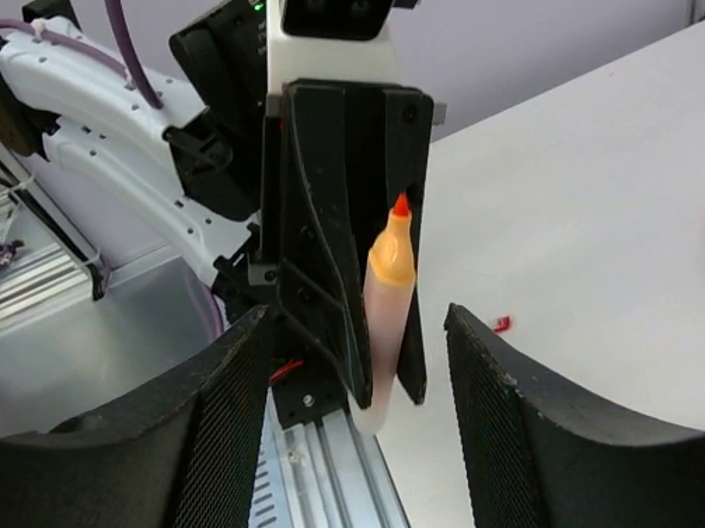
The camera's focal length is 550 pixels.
### How far does point (564, 408) lie from the point of view of this shot? Use cm.
About 8.2 cm

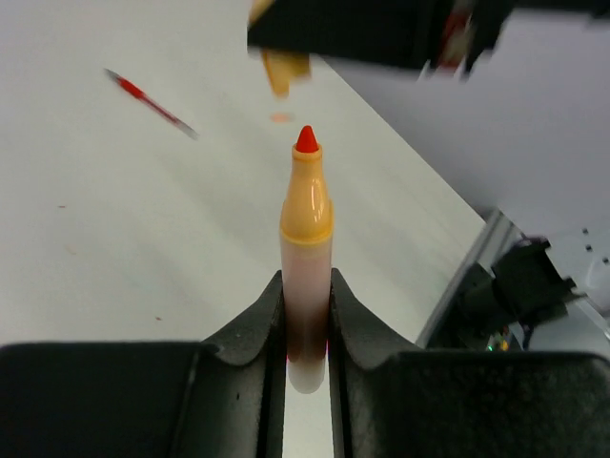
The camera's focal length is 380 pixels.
### How far does point (193, 255) lie from the point of view of this shot? Use cm.
About 37.4 cm

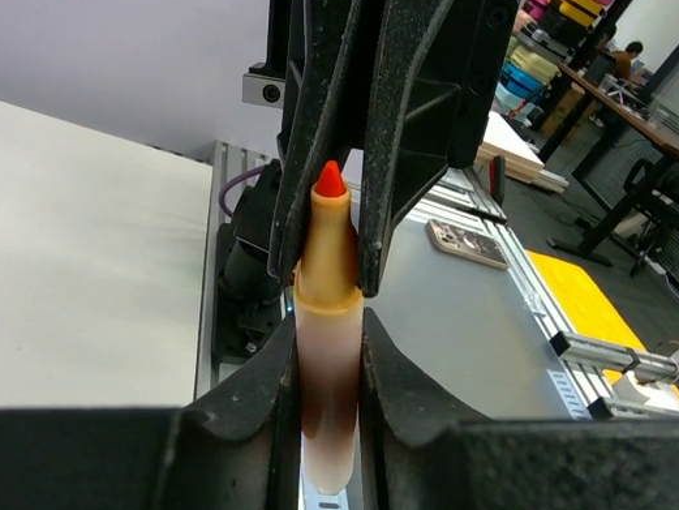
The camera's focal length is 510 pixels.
### How far does point (164, 328) lie from the point of view of this shot? Use cm.
About 46.7 cm

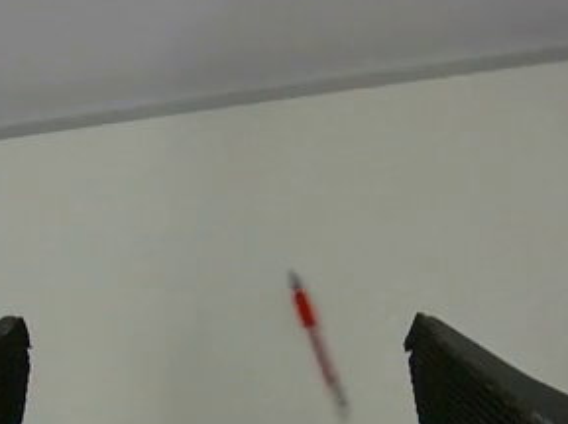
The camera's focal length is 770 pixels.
### How far does point (83, 287) lie from the point of view of this shot? Use cm.
About 65.3 cm

